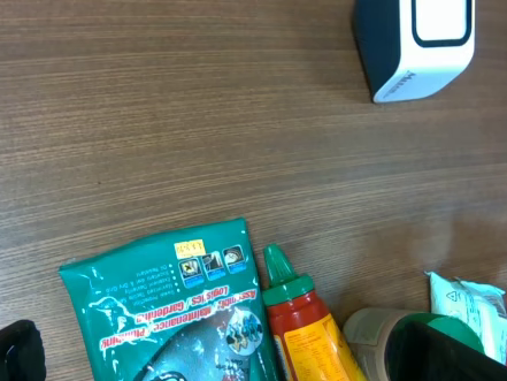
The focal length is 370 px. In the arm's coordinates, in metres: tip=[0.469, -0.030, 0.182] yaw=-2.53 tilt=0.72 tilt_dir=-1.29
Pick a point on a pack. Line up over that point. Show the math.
Pack: pixel (166, 297)
Where the gripper would land: (152, 308)
Error right in the image ≈ 0.010 m
Error up in the image ≈ 0.007 m
Image right, in the arm's axes = (cos(yaw), sin(yaw)) = (cos(-2.53), sin(-2.53)) = (-0.819, -0.574)
Image up, in the arm's axes = (-sin(yaw), cos(yaw)) = (0.574, -0.819)
Move = error right × image right + error up × image up = 0.010 × (-0.819, -0.574) + 0.007 × (0.574, -0.819) = (-0.004, -0.011) m
Target = tip + move = (0.469, -0.030) + (-0.004, -0.011) = (0.465, -0.041) m
Distance to move = √((-0.004)² + (-0.011)²) = 0.012 m
Lined up to begin with (within 0.02 m)? 0.012 < 0.02, so yes
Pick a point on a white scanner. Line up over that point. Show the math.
White scanner: pixel (413, 32)
Where the gripper would land: (152, 308)
Error right in the image ≈ 0.206 m
Error up in the image ≈ 0.228 m
Image right, in the arm's axes = (cos(yaw), sin(yaw)) = (cos(-2.53), sin(-2.53)) = (-0.819, -0.574)
Image up, in the arm's axes = (-sin(yaw), cos(yaw)) = (0.574, -0.819)
Move = error right × image right + error up × image up = 0.206 × (-0.819, -0.574) + 0.228 × (0.574, -0.819) = (-0.038, -0.305) m
Target = tip + move = (0.469, -0.030) + (-0.038, -0.305) = (0.431, -0.335) m
Distance to move = √((-0.038)² + (-0.305)²) = 0.307 m
Lined up to begin with (within 0.02 m)? 0.307 ≥ 0.02, so no
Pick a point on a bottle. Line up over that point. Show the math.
Bottle: pixel (327, 380)
Where the gripper would land: (152, 308)
Error right in the image ≈ 0.118 m
Error up in the image ≈ -0.048 m
Image right, in the arm's axes = (cos(yaw), sin(yaw)) = (cos(-2.53), sin(-2.53)) = (-0.819, -0.574)
Image up, in the arm's axes = (-sin(yaw), cos(yaw)) = (0.574, -0.819)
Move = error right × image right + error up × image up = 0.118 × (-0.819, -0.574) + (-0.048) × (0.574, -0.819) = (-0.124, -0.028) m
Target = tip + move = (0.469, -0.030) + (-0.124, -0.028) = (0.345, -0.058) m
Distance to move = √((-0.124)² + (-0.028)²) = 0.127 m
Lined up to begin with (within 0.02 m)? 0.127 ≥ 0.02, so no
